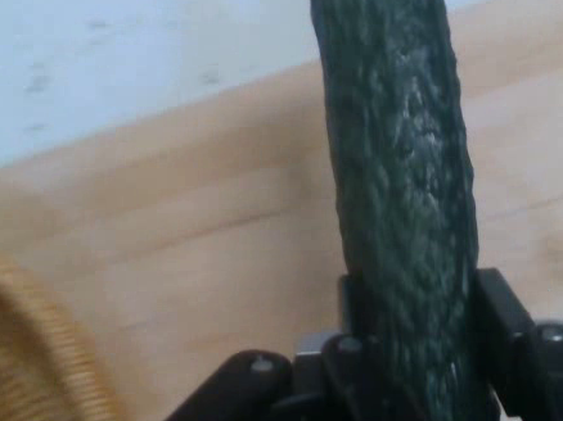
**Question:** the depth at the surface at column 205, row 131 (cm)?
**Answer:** 39.1cm.

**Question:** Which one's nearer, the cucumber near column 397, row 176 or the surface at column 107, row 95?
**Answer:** The cucumber near column 397, row 176.

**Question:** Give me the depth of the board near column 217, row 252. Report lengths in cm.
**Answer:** 37.3cm.

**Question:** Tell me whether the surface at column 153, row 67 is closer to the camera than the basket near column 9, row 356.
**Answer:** No.

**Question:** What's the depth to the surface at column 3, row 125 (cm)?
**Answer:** 42.7cm.

